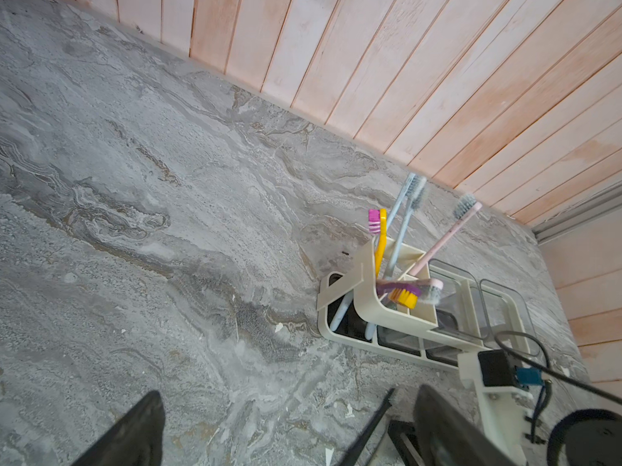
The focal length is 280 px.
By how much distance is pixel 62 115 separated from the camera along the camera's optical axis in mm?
317

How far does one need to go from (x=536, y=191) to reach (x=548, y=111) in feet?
0.655

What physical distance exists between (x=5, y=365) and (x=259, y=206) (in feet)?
0.942

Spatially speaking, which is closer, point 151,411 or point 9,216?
point 151,411

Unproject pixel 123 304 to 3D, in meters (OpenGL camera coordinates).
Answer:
(-0.185, -0.066, -0.259)

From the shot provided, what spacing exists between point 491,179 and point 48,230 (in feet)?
2.532

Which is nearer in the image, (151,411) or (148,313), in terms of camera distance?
(151,411)

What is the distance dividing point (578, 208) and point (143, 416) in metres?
0.902

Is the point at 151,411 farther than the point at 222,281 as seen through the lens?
No

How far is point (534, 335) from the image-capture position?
1.728 feet

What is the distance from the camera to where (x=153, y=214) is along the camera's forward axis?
1.026 feet

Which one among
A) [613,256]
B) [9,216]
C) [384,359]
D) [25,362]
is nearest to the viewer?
[25,362]

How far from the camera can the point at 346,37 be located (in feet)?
1.513

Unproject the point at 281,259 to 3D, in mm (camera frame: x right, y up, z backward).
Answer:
(-41, -33, -364)

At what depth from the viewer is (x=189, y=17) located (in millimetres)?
448

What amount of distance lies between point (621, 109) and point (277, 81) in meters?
0.591

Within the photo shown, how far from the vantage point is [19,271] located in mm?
232

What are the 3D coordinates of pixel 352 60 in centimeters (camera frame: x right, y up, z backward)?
(6.8, 27.2, -48.6)

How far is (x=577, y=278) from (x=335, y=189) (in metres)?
0.608

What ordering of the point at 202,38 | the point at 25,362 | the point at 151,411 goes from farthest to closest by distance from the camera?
the point at 202,38, the point at 25,362, the point at 151,411

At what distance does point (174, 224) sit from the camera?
31.9 centimetres

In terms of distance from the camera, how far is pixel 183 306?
0.283m

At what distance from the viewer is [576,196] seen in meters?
0.677
